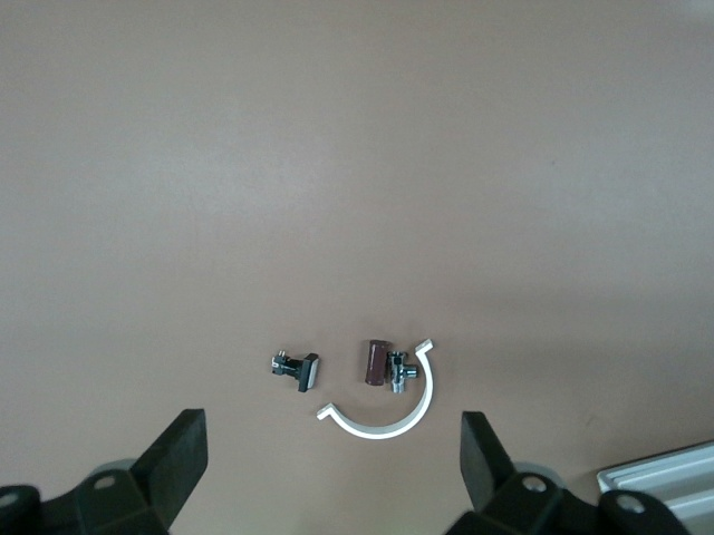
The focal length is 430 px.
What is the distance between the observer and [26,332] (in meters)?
0.65

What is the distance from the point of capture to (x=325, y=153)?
0.61 m

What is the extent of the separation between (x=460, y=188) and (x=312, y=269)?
9.37 inches

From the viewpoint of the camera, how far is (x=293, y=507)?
2.184 feet

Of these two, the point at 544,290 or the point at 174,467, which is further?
the point at 544,290

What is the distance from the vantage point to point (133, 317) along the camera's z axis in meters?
0.64

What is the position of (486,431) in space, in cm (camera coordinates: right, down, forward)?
(3.9, 4.9, 13.2)

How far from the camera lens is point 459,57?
23.13 inches

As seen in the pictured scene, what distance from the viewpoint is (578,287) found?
618mm

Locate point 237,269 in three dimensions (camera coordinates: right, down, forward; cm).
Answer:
(-18.0, -0.5, 62.9)

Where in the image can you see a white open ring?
(385, 430)

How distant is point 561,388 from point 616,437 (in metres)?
0.11

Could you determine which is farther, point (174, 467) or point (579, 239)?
point (579, 239)

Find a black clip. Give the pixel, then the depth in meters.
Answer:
(299, 371), 0.623 meters

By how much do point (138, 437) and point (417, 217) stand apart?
21.25 inches

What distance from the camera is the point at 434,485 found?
0.66 m

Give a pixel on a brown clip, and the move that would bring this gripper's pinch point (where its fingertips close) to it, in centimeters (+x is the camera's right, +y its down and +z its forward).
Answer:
(374,361), offset (3.0, 6.6, 45.7)

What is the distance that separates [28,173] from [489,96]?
66.7 cm

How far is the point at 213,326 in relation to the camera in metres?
0.64

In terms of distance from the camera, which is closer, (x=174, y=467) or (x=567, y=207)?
(x=174, y=467)
